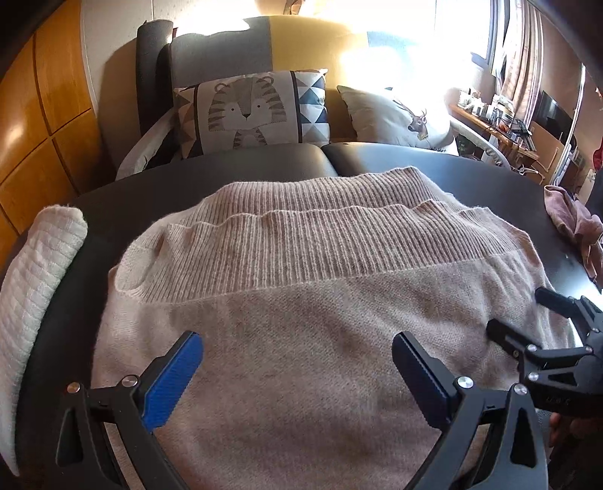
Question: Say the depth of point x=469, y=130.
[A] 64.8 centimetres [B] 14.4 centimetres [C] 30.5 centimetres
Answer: A

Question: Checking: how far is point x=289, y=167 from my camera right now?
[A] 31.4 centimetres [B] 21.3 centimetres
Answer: A

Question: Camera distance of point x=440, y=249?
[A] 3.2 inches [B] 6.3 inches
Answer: B

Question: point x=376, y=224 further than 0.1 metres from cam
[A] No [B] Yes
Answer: B

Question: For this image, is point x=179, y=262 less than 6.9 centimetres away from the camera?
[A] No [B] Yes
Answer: A

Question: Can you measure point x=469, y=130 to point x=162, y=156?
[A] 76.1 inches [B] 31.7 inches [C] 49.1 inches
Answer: C

